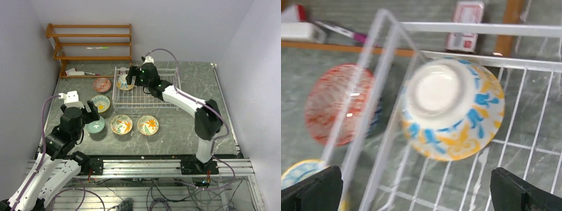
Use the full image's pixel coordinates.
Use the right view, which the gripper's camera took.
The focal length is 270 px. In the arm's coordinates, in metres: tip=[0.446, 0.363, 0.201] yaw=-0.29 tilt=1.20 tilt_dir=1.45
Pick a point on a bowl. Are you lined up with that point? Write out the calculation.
Bowl: pixel (453, 107)
Going straight down, the gripper lands at: (486, 194)
Offset right in the picture ≈ -0.007 m
Offset up in the picture ≈ 0.073 m
Picture right, in the arm's axes = (cos(yaw), sin(yaw)) = (cos(-0.29), sin(-0.29)) = (0.958, -0.286)
Picture up, in the arm's axes = (-sin(yaw), cos(yaw)) = (0.286, 0.958)
Move = offset right × picture right + offset up × picture up = -0.007 × (0.958, -0.286) + 0.073 × (0.286, 0.958) = (0.014, 0.072) m
Target = tip + move = (0.446, 0.363) + (0.014, 0.072) = (0.460, 0.435) m
Length of the move = √(0.014² + 0.072²) = 0.073 m
Lined up (within 0.02 m)? 0.073 ≥ 0.02, so no
